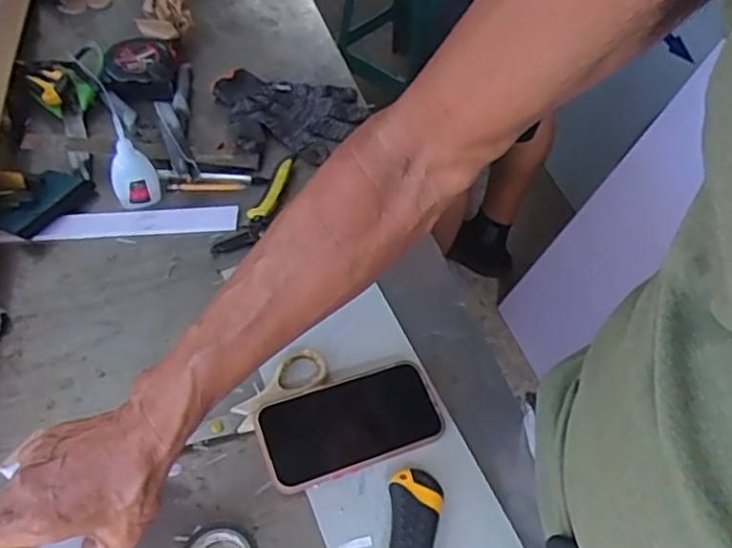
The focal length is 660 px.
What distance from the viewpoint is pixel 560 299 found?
1467 mm

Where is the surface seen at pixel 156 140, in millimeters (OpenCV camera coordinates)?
(-238, -152, 748)

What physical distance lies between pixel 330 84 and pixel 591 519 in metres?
0.65

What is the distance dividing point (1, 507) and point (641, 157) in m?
1.21

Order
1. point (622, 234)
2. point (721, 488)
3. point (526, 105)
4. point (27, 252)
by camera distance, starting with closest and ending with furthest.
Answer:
point (721, 488) < point (526, 105) < point (27, 252) < point (622, 234)

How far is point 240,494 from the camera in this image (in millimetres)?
528

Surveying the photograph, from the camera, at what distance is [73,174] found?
0.75m

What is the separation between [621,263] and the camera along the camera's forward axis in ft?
4.55

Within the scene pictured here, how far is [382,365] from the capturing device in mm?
595

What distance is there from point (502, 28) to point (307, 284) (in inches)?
7.48

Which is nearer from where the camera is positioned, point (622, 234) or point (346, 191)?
point (346, 191)

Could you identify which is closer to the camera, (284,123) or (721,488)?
(721,488)

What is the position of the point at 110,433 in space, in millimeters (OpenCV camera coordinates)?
(-163, 102, 420)

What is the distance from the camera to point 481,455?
1.905ft

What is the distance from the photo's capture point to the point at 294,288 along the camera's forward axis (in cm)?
41.0

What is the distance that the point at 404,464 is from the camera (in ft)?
1.77

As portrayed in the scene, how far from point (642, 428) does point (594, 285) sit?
3.846ft

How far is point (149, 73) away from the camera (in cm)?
80.2

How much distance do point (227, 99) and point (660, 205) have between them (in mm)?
919

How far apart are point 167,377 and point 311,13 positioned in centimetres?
70.1

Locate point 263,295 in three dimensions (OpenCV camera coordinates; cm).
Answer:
(-6.4, 1.3, 41.1)

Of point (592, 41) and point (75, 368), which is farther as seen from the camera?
point (75, 368)

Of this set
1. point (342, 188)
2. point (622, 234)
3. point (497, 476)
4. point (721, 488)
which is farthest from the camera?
point (622, 234)
